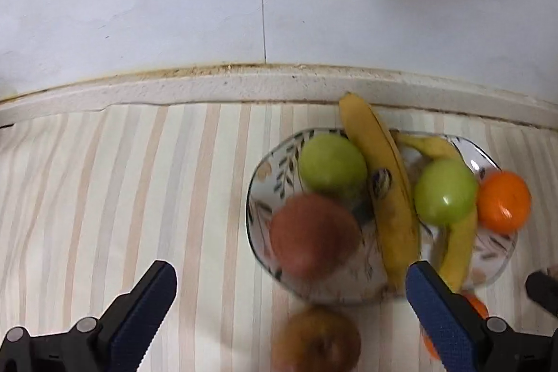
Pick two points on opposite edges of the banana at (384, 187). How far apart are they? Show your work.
Real size ~ 3.4 cm
Opposite edges: (370, 192), (409, 181)
Apparent size = sqrt((409 - 370)**2 + (192 - 181)**2) = 41 px
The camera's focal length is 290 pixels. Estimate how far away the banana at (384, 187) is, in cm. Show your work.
Depth = focal length * real size / apparent size = 290 * 3.4 / 41 = 24.0 cm
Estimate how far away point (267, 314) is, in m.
0.23
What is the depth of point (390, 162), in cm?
23.1
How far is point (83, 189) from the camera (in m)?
0.27
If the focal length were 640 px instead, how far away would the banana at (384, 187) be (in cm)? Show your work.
Depth = focal length * real size / apparent size = 640 * 3.4 / 41 = 53.1 cm
